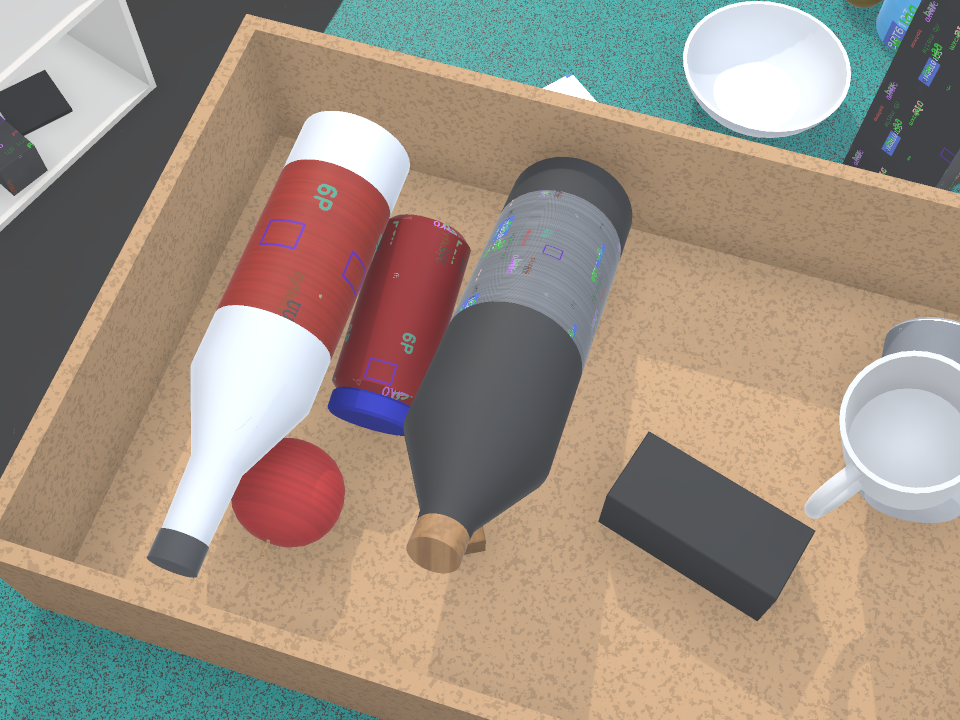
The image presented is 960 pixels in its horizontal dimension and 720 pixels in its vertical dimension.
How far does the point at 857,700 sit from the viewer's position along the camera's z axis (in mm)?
716

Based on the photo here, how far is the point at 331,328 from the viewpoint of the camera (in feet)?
2.321

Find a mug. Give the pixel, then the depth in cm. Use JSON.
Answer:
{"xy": [898, 435], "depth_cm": 71.7}

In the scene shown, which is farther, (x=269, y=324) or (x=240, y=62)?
(x=240, y=62)

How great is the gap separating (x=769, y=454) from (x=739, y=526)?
0.309 ft

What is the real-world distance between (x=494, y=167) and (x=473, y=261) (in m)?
0.070

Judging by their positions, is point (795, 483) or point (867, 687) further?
point (795, 483)

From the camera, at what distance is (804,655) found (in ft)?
2.388

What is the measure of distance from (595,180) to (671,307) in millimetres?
116

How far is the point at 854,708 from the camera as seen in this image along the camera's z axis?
71.4cm

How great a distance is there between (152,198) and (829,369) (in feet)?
1.547

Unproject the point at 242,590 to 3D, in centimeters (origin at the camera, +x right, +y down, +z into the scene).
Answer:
(-15.1, 14.7, 74.2)

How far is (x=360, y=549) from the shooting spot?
2.478 ft

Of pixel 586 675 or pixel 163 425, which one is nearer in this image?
pixel 586 675

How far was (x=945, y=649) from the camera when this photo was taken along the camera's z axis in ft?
2.397

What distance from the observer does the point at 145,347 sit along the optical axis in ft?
2.513

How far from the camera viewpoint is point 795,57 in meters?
0.931

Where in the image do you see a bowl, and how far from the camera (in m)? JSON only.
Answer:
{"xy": [766, 68], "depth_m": 0.936}

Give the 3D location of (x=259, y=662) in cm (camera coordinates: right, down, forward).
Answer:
(-12.5, 17.2, 66.2)
